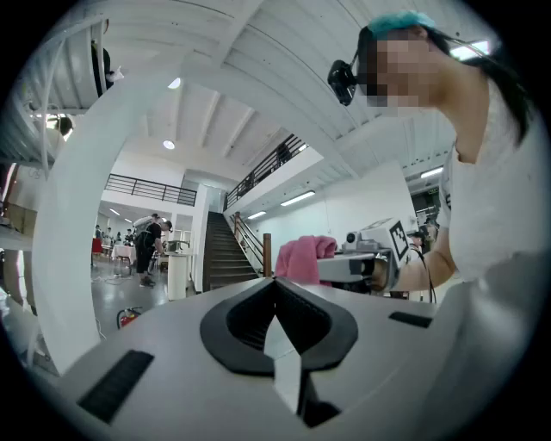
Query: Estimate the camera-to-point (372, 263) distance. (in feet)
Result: 0.5
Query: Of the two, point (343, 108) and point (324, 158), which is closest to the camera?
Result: point (343, 108)
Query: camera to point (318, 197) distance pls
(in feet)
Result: 11.7
